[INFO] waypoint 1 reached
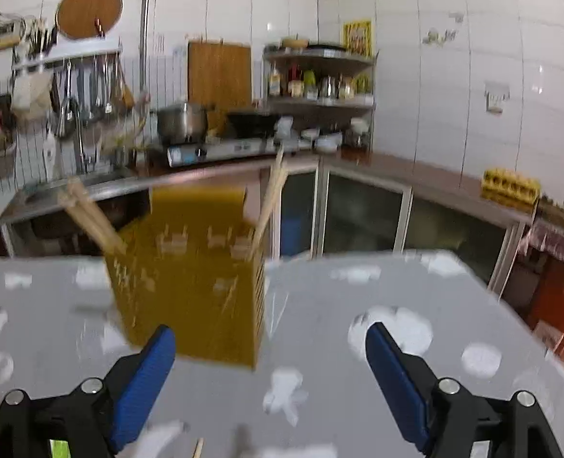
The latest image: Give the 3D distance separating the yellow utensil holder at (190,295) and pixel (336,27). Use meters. 2.29
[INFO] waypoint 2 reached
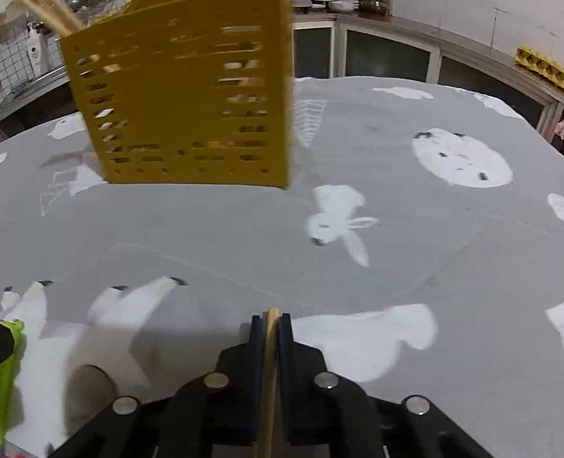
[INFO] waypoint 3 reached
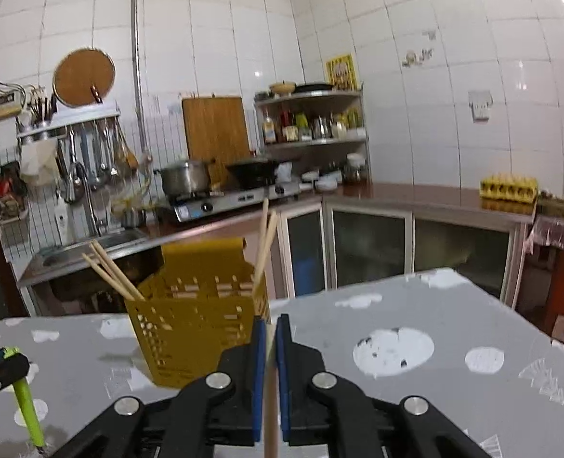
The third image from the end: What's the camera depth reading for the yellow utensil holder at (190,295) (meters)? 0.26
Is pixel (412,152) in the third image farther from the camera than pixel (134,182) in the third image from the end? Yes
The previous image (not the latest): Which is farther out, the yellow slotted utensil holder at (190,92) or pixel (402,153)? pixel (402,153)
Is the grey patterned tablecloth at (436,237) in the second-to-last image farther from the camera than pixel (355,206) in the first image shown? No
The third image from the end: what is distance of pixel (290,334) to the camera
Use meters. 0.33
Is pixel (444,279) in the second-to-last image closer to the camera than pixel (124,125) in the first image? Yes
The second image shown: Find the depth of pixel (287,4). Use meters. 0.12
